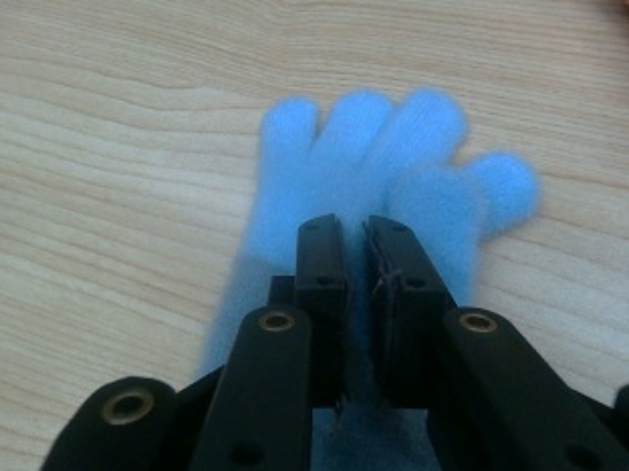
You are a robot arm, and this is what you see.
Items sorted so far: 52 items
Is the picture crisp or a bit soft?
It looks a bit soft and slightly blurry.
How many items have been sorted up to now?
52 items
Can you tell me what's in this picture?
A black two-jaw gripper is positioned over a light blue knitted glove lying on a pale wood-grain surface.
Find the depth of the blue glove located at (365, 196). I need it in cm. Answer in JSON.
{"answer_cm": 10.7}
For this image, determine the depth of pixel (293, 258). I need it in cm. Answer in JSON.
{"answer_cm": 10.2}
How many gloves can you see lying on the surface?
There is one glove.
